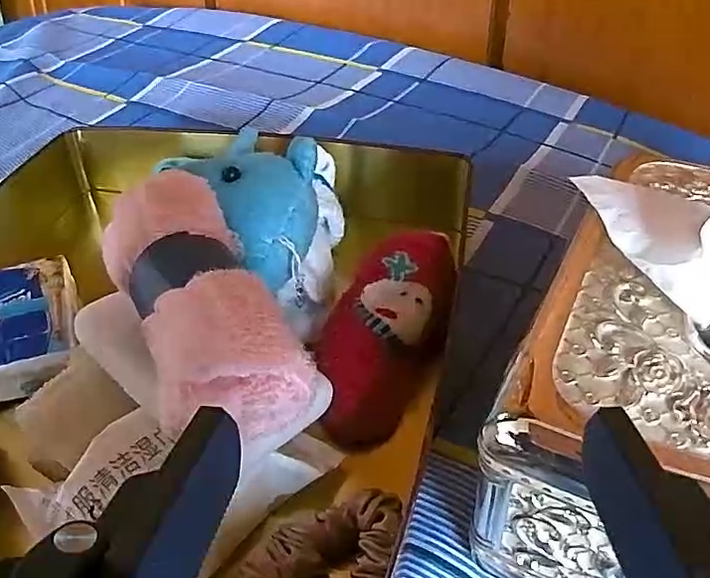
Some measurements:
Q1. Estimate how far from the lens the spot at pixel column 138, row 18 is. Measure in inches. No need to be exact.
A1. 28in

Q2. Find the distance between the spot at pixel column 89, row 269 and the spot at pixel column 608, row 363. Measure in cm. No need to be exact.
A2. 30cm

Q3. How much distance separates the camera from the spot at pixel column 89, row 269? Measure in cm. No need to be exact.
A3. 35cm

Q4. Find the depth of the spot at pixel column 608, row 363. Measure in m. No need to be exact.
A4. 0.15m

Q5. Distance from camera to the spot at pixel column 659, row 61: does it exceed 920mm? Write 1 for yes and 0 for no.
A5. 0

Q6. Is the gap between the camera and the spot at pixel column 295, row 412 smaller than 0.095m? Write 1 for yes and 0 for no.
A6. 0

